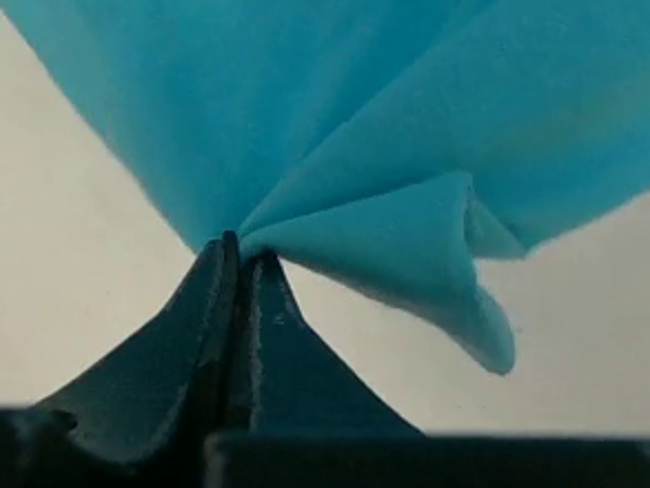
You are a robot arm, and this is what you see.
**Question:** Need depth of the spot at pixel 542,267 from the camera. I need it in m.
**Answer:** 0.253 m

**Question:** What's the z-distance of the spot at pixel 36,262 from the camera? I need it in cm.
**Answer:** 25.5 cm

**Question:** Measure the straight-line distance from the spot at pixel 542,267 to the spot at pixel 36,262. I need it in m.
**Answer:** 0.147 m

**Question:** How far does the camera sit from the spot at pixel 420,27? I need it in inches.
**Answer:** 8.4 in

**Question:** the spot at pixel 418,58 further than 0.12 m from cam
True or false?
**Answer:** true

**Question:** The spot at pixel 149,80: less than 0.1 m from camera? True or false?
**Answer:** false

